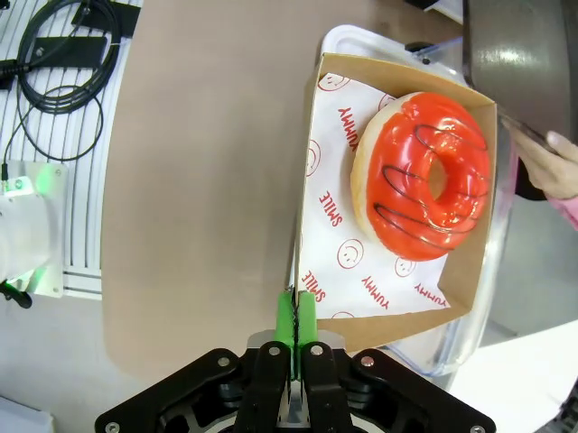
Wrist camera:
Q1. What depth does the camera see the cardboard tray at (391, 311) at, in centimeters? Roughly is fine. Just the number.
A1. 24

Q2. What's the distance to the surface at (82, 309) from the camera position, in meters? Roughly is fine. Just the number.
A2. 1.14

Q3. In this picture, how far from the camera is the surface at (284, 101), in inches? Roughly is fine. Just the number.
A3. 16

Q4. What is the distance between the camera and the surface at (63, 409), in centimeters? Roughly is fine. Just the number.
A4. 116

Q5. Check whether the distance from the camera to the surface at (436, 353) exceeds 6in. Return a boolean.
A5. true

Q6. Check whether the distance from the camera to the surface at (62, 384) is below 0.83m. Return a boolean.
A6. false

